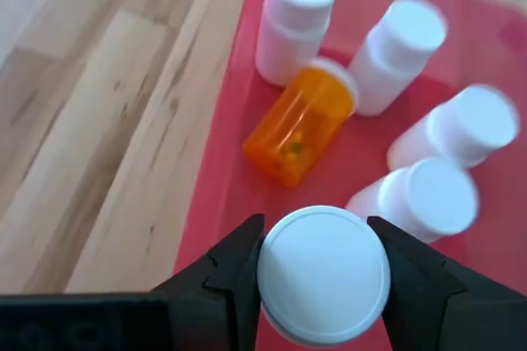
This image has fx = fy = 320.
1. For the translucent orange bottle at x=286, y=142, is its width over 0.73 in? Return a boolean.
True
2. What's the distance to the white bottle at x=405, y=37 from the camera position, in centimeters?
Maybe 16.8 cm.
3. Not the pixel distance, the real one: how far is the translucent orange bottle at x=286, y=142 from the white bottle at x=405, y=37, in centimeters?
Around 8.5 cm, point to point.
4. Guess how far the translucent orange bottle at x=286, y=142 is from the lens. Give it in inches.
Its depth is about 7.0 in.
